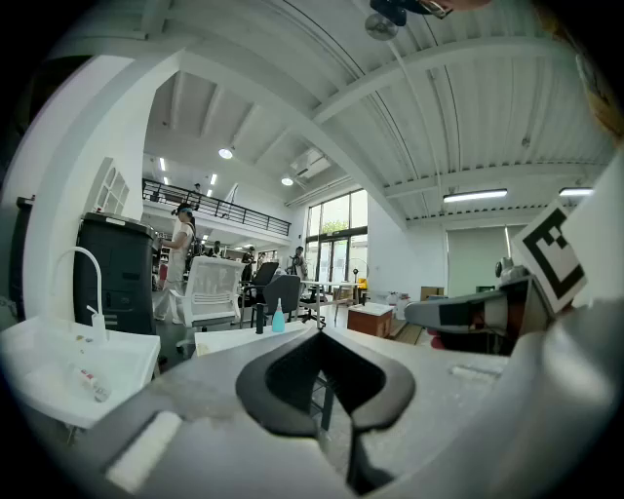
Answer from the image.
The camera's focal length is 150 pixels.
What is the distance between the spray bottle near 278,318 and pixel 303,208, measured point to point? I need it in centimeters.
Around 626 cm, point to point.
In terms of distance from the camera, by what margin does pixel 291,232 exceed pixel 443,221? I need it in centimeters.
Roughly 380 cm.
How distant is pixel 385,190 from pixel 291,232? I need it in centimeters.
About 512 cm.
How far does the spray bottle near 278,318 lie from the point of view of this shot? I need it in centimeters.
I'd say 83 cm.
What's the camera's distance to pixel 214,223? I need it in centimeters.
485 cm.
Please estimate how far pixel 331,268 lies from pixel 443,221. I need it in centimeters.
~394 cm
From the camera, how far is pixel 303,208? I need it in centimeters.
Roughly 660 cm from the viewpoint.
Depth of pixel 385,190 from the viewer? I need it in centimeters.
Estimated at 241 cm.
